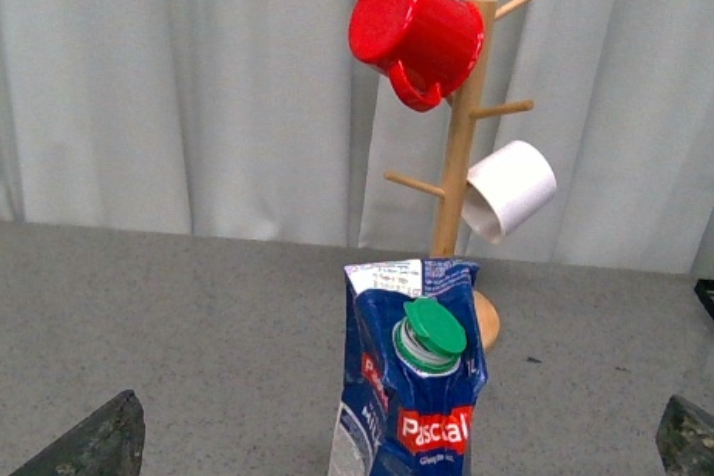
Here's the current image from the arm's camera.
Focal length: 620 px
Query: If you scatter-plot the objects' pixel coordinates on matplotlib's default y-up axes without inverting them, which of the cup or the red mug is plotted lower?
Result: The red mug
Query: If the camera wanted to lean toward the cup, which way would it lean, right or left?
Result: Right
Query: If a pan meant to centre the cup went the wrong way, which edge of the view would the cup drift toward, right or left?
Result: Right
